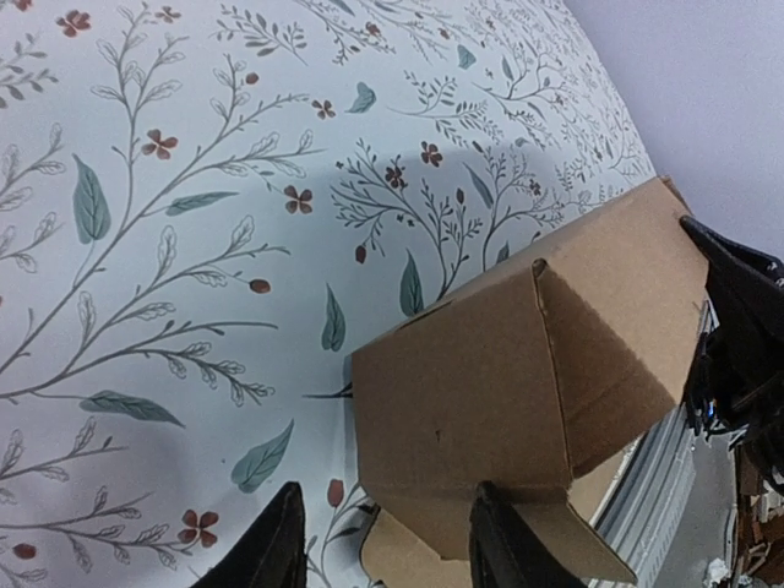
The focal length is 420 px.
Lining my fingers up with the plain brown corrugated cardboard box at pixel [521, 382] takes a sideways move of 0.032 m to the right.
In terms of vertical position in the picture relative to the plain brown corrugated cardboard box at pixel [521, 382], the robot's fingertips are further down.
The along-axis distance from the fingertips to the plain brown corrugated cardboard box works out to 0.017 m.
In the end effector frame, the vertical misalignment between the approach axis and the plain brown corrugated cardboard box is 0.025 m up.
